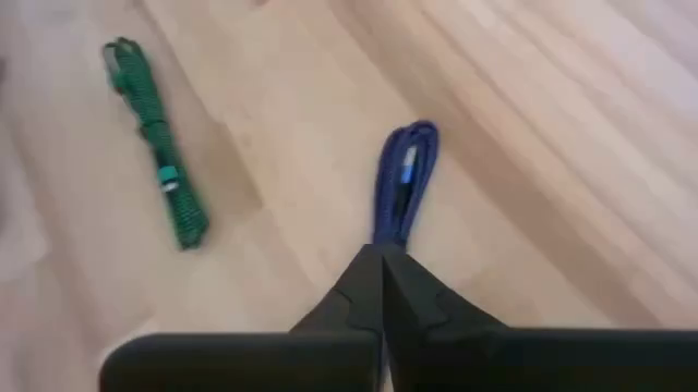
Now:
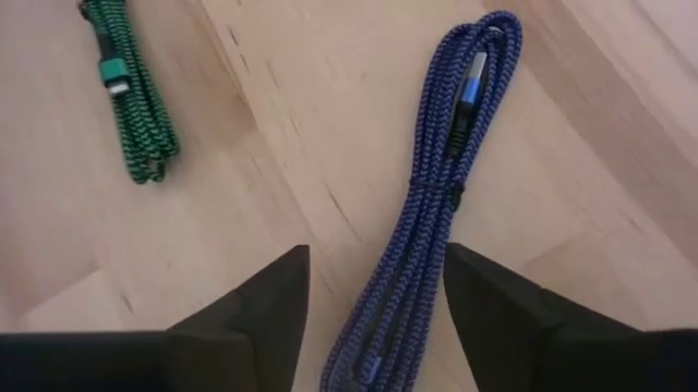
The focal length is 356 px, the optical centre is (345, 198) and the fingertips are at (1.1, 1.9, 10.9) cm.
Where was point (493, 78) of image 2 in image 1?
[422, 163]
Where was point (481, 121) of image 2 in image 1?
[415, 196]
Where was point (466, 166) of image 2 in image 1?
[407, 227]
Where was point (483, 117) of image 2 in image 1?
[416, 193]
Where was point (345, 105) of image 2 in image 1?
[323, 187]
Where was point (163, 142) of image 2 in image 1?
[200, 220]
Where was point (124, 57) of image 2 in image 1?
[173, 163]
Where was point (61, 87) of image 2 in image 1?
[123, 184]
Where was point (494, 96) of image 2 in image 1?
[424, 175]
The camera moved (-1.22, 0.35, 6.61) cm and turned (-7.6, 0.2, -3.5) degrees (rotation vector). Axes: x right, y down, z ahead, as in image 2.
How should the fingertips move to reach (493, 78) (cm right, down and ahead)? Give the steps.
Match in image 1: (422, 163)
Lens distortion: small
Without the rotation = (422, 163) rotated by (7.6, -0.2, 3.5) degrees = (426, 119)
Disparity in x = 426 - 493 = -67 px
Pixels from centre = 426 - 345 = 81 px
Depth = (focal length * move right - pixels from centre * move ahead) / disparity = (356 * (-1.22) - 81 * 6.61) / (-67) = (-434.32 - 535.41) / (-67) = -969.73 / (-67) = 14.5 cm
Right of the camera = (x - centre x) * depth / focal length = (493 - 345) * 14.5 / 356 = 6.0 cm
Down from the camera = (y - centre y) * depth / focal length = (78 - 198) * 14.5 / 356 = -4.9 cm
From the fingertips = (right, down, depth) - fingertips = (6.0, -4.9, 14.5) - (1.1, 1.9, 10.9) = (4.9, -6.8, 3.6) cm
If I closed now, would that point be between the fingertips? no
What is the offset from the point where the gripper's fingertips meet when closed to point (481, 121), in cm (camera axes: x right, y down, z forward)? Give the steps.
Match in image 1: (415, 196)
Lens distortion: small
Without the rotation = (415, 196) rotated by (7.6, -0.2, 3.5) degrees = (416, 153)
Disparity in x = 416 - 481 = -65 px
Pixels from centre = 416 - 345 = 71 px
Depth = (focal length * move right - pixels from centre * move ahead) / disparity = (356 * (-1.22) - 71 * 6.61) / (-65) = (-434.32 - 469.31) / (-65) = -903.63 / (-65) = 13.9 cm
Right of the camera = (x - centre x) * depth / focal length = (481 - 345) * 13.9 / 356 = 5.3 cm
Down from the camera = (y - centre y) * depth / focal length = (121 - 198) * 13.9 / 356 = -3.0 cm
From the fingertips = (right, down, depth) - fingertips = (5.3, -3.0, 13.9) - (1.1, 1.9, 10.9) = (4.2, -4.9, 3.0) cm
If I closed now, would that point be between the fingertips? no
